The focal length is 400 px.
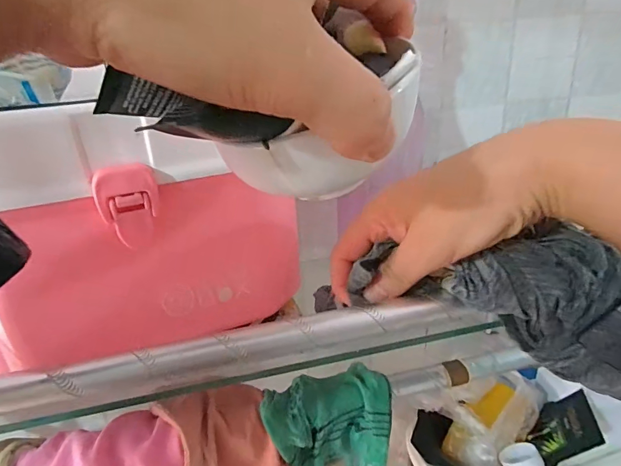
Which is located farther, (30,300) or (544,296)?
(544,296)

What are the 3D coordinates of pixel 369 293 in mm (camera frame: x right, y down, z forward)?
(34, 37, 237)

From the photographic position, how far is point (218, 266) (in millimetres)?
240

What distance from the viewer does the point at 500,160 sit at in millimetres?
200

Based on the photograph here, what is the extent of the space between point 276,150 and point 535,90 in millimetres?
393

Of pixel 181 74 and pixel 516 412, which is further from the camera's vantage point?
pixel 516 412

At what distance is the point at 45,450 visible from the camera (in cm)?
24.2

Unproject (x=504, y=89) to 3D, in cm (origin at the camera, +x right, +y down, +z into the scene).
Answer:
(18.9, -14.0, 42.2)

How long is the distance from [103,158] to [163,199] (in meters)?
0.04

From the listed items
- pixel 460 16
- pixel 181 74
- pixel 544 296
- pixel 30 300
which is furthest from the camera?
pixel 460 16

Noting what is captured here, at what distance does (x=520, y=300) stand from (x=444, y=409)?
26.0 cm

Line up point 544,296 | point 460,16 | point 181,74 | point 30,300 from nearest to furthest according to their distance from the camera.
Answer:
point 181,74
point 30,300
point 544,296
point 460,16

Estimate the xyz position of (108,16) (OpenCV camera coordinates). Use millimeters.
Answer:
(-44, -46, 85)

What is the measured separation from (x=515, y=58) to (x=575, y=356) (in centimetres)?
31.1

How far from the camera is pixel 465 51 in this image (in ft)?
1.31

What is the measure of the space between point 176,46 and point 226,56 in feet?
0.04

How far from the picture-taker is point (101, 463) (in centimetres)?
24.0

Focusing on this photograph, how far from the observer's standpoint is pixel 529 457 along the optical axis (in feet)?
1.21

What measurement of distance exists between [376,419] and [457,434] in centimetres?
18.3

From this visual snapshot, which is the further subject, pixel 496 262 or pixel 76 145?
pixel 496 262

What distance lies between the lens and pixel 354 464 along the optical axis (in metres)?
0.31

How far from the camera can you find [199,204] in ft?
0.73

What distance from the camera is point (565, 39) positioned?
42.7 cm
